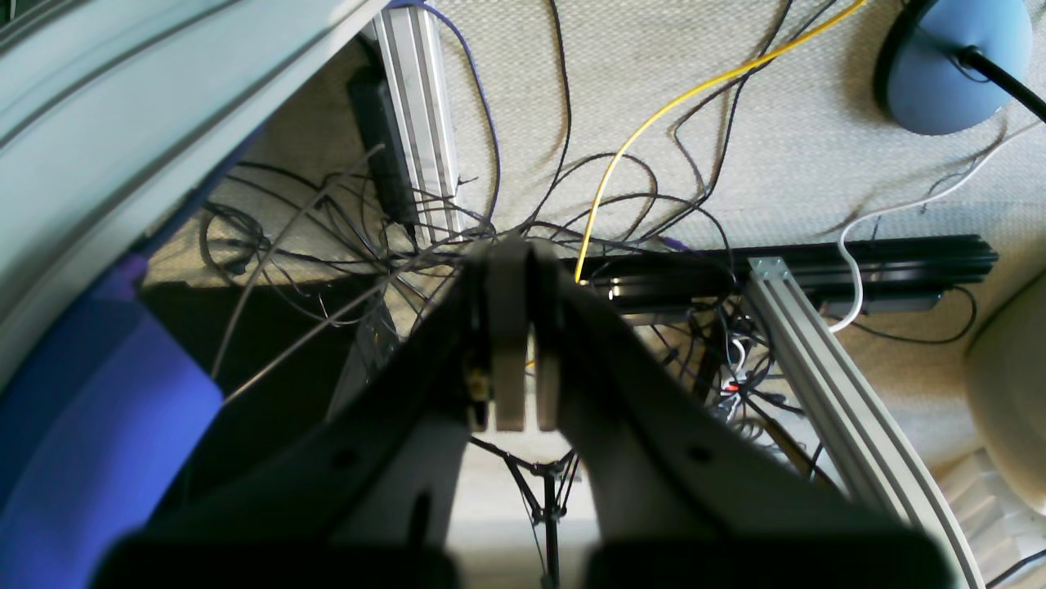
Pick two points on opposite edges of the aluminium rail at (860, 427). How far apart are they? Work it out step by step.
Real size ≈ 7.9 cm
Opposite edges: (827, 450), (886, 410)
Size in pixels = √((886 − 827)² + (450 − 410)²) = 71 px
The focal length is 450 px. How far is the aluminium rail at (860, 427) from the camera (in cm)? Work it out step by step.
Distance from the camera = focal length × real size / size in pixels = 450 × 7.9 / 71 = 50.1 cm
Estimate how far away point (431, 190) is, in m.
0.59
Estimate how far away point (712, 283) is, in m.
0.71
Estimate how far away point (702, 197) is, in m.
0.66
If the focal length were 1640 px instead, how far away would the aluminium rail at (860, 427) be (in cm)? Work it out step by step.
Distance from the camera = focal length × real size / size in pixels = 1640 × 7.9 / 71 = 182.5 cm
